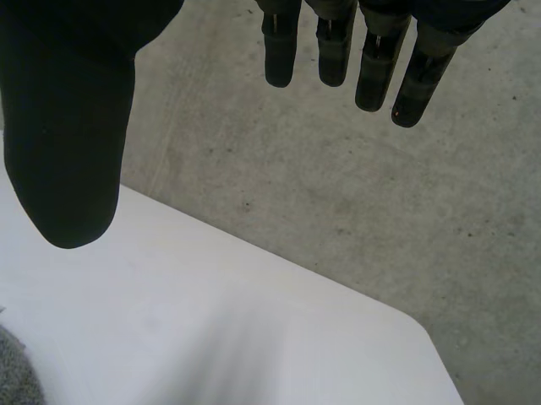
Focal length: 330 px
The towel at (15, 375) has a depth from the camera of two hundred seventy-five millimetres.
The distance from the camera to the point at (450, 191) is six hundred forty-two millimetres.
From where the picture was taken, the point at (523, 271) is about six hundred fifty-nine millimetres away.
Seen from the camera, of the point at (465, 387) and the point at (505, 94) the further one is the point at (465, 387).
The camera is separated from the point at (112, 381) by three hundred four millimetres.
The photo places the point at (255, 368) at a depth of three hundred ninety-four millimetres.
